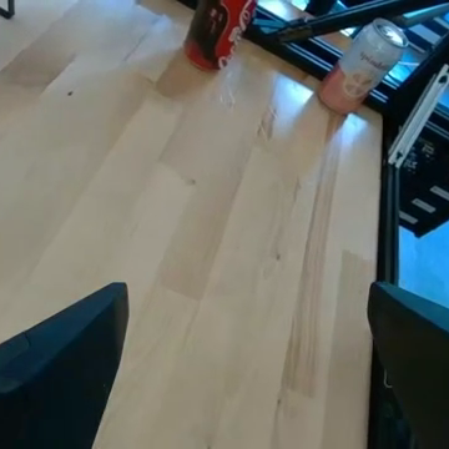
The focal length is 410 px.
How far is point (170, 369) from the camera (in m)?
0.330
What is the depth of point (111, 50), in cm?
49.3
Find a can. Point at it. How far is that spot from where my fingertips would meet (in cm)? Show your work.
Where the fingertips would meet: pixel (244, 299), depth: about 11.0 cm
Can: pixel (373, 55), depth: about 52.3 cm
Forward = object depth - fingertip depth = 52.3 - 11.0 = 41.3 cm
Right of the fingertips: about 20.7 cm
Down from the fingertips: about -24.5 cm
Total distance = sqrt(forward^2 + right^2 + down^2) = sqrt(41.3^2 + 20.7^2 + (-24.5)^2) = 52.3 cm
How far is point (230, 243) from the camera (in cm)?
41.4
